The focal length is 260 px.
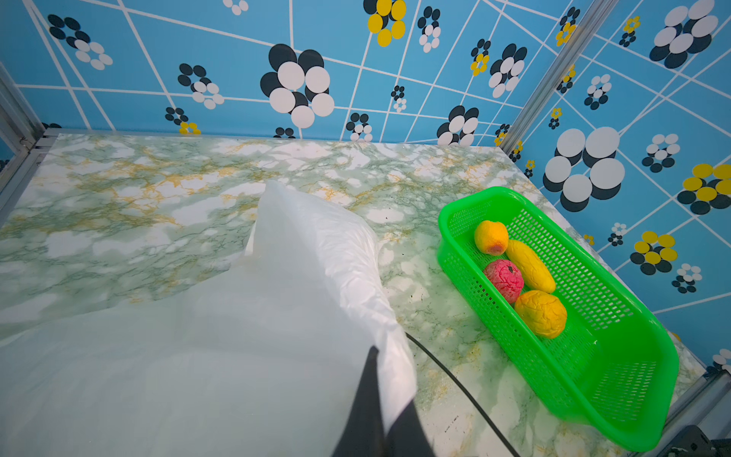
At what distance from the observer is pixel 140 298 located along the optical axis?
12.81 inches

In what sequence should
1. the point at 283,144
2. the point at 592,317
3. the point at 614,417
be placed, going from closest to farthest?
the point at 614,417, the point at 592,317, the point at 283,144

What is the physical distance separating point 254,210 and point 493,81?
0.709m

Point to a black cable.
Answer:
(455, 380)

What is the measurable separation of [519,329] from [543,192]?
635 millimetres

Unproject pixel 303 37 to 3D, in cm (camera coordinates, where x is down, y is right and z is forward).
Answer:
(-32.6, -15.6, 51.1)

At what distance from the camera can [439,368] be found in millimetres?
376

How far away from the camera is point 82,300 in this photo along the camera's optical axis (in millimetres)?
309

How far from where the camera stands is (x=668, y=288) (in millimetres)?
595

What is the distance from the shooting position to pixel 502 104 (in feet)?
2.658

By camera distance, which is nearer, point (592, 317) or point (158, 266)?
point (158, 266)

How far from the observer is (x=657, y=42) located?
1.919ft

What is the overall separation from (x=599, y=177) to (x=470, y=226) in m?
0.453

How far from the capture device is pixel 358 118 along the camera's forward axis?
67.4 centimetres

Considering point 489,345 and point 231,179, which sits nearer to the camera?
point 489,345

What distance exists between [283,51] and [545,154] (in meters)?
0.804

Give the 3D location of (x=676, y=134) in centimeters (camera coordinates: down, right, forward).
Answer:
(-16.1, 66.0, 56.9)

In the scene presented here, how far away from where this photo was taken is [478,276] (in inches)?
15.03
